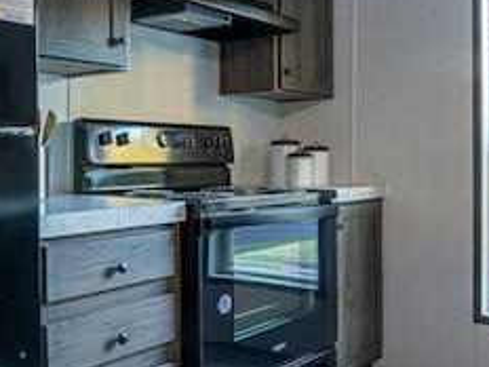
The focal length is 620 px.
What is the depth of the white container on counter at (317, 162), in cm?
297.7
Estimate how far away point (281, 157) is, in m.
3.023
